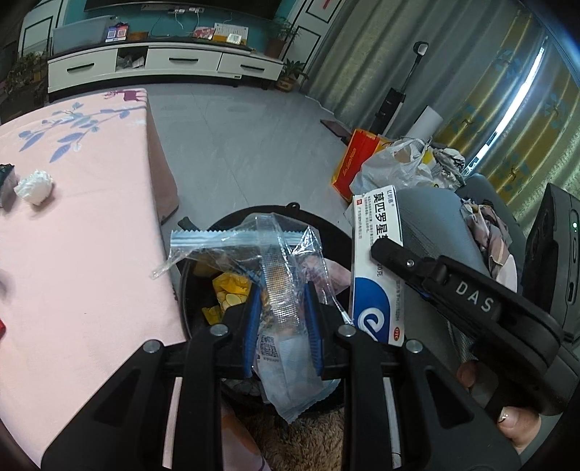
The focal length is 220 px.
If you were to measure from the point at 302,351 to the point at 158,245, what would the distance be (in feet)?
0.504

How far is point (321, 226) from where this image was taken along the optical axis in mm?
274

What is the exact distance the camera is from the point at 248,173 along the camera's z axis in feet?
3.181

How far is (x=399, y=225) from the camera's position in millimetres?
159

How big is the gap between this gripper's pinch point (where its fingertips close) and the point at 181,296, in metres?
0.079

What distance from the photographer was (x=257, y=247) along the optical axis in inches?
4.66

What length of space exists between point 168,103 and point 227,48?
740 millimetres

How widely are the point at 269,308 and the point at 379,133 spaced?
1808 mm

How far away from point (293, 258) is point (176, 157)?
0.939 meters

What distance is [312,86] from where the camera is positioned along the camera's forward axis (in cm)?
217.3

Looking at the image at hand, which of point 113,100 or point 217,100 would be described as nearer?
point 113,100

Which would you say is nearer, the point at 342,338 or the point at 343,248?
the point at 342,338

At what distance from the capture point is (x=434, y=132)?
120.4 cm

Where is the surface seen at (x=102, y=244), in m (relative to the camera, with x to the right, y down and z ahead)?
(-0.164, 0.009, 0.155)

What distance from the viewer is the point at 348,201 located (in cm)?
112.5

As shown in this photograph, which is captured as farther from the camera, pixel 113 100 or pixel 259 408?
pixel 113 100

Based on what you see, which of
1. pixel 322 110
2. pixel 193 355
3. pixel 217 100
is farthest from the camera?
pixel 322 110

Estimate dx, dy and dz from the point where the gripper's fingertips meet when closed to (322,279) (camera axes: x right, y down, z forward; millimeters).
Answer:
(26, -6, 7)

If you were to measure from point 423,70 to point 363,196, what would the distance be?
192.7 cm

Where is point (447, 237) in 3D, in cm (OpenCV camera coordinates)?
(45.2, 1.0, 48.5)

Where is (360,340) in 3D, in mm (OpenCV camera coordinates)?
(28, 38, 70)

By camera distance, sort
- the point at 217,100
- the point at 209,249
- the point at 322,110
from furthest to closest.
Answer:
the point at 322,110 > the point at 217,100 > the point at 209,249

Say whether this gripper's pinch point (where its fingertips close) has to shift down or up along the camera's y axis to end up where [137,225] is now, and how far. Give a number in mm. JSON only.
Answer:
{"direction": "up", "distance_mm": 43}

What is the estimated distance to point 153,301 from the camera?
151 mm

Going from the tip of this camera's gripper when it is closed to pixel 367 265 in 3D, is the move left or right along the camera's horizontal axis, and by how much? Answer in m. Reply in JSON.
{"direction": "right", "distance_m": 0.066}

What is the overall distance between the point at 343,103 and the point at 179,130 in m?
1.723

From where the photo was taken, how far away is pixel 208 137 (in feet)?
3.393
